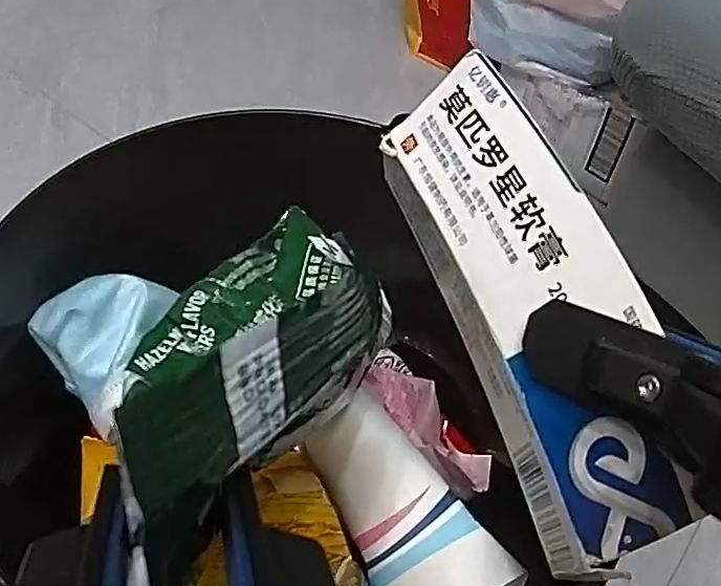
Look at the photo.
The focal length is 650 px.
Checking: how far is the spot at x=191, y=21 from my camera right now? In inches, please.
Roughly 42.6 in from the viewpoint.

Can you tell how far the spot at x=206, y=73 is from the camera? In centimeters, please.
Depth: 98.1 cm.

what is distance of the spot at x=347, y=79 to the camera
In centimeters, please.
It's about 101.5 cm away.

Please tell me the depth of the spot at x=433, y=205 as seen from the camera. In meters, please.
The depth is 0.180 m.

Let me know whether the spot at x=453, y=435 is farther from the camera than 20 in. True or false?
False

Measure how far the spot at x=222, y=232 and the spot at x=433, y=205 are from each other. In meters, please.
Approximately 0.125 m.

